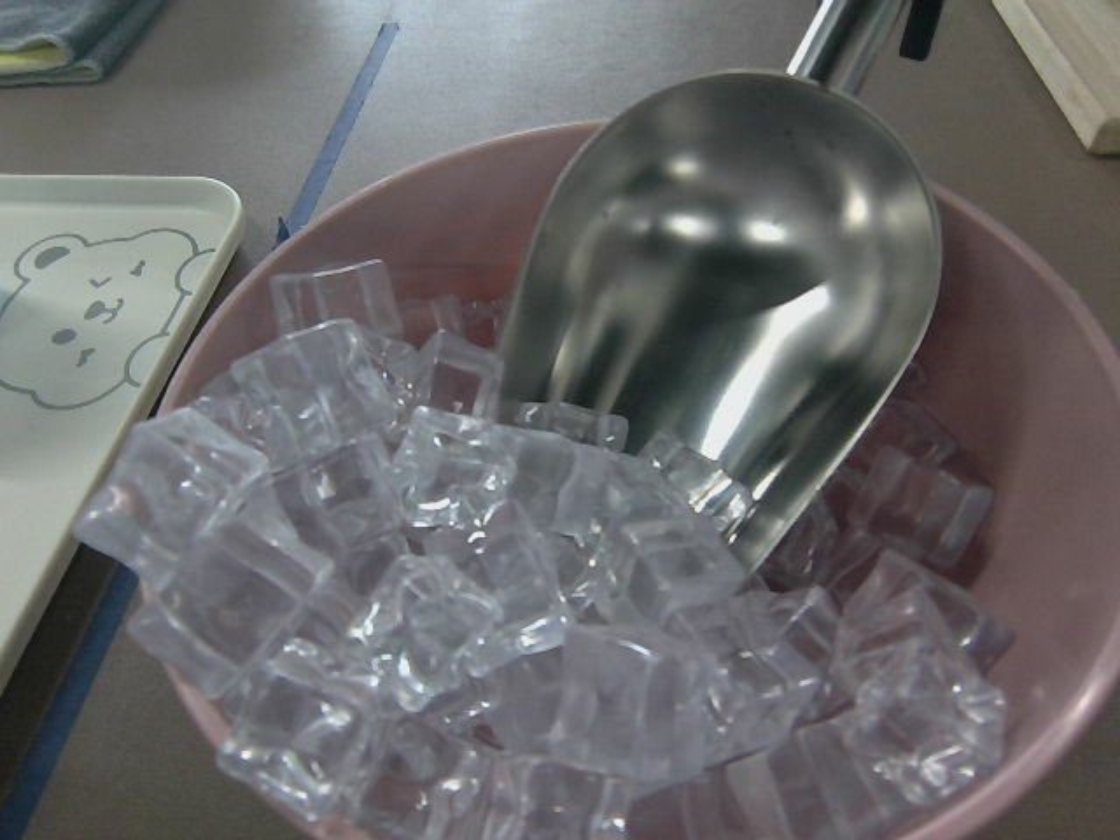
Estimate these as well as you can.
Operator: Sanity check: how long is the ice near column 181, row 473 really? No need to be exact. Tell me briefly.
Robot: close to 34 mm
